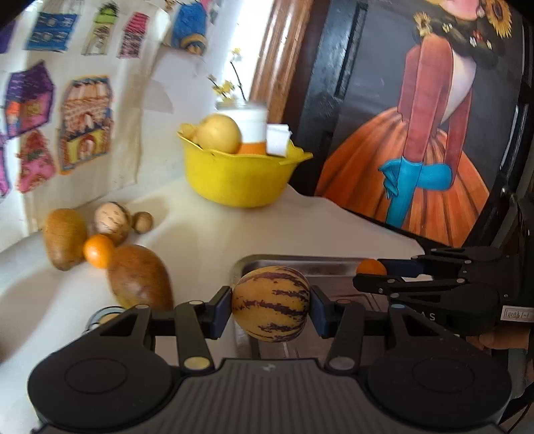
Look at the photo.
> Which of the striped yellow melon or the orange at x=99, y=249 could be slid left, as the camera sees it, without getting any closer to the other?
The orange
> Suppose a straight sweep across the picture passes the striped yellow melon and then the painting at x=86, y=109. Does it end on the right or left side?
Left
